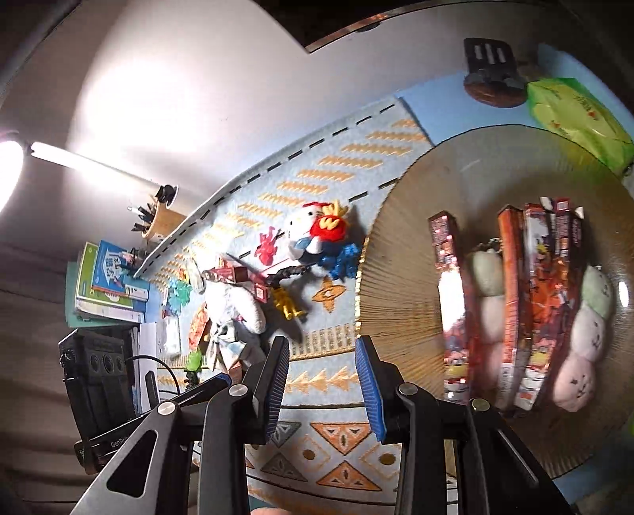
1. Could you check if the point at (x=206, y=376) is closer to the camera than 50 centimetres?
yes
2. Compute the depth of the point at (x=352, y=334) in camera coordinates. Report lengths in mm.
251 millimetres
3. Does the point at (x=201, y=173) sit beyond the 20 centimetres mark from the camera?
yes
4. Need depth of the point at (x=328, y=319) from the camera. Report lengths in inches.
10.7 inches
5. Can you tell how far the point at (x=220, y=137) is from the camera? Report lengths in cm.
33.2 centimetres
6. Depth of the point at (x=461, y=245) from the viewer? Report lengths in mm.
168 millimetres
